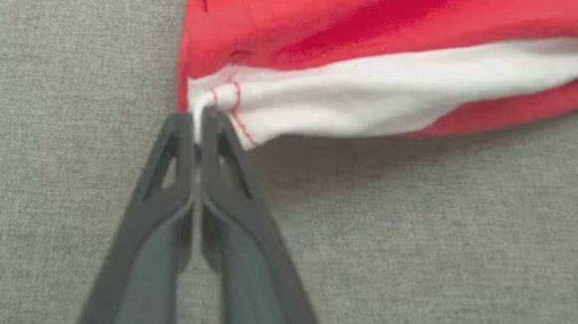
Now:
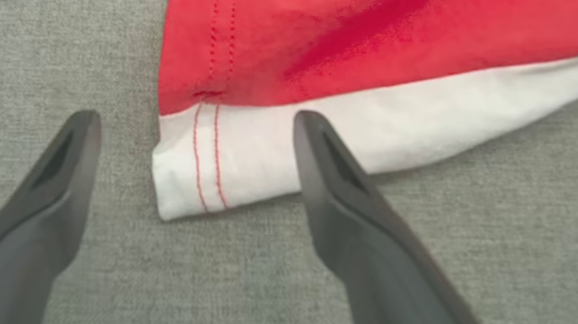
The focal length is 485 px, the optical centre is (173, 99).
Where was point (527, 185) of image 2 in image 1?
[516, 246]
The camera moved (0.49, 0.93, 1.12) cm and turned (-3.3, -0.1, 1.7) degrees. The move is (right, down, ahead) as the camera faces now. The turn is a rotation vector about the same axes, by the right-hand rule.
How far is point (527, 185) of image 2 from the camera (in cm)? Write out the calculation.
Match in image 1: (516, 246)
Lens distortion: too large to triangulate
Estimated depth ≈ 14.1 cm
